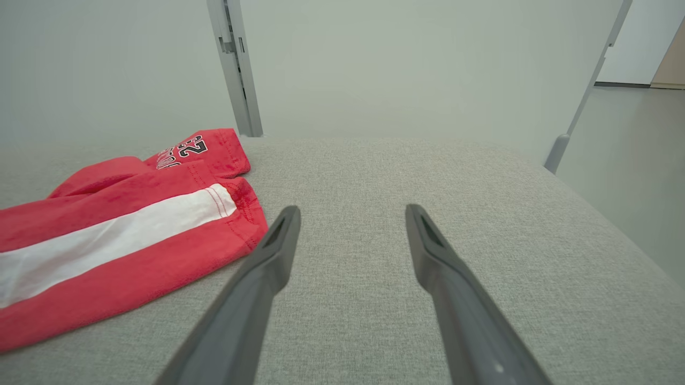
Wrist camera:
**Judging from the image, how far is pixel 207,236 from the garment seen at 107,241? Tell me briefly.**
That's roughly 3.1 inches.

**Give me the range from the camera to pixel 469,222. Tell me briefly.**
Close to 10.6 inches.

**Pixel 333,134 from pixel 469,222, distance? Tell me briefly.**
I get 23.3 inches.

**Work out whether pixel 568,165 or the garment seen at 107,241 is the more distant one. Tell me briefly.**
Farther: pixel 568,165

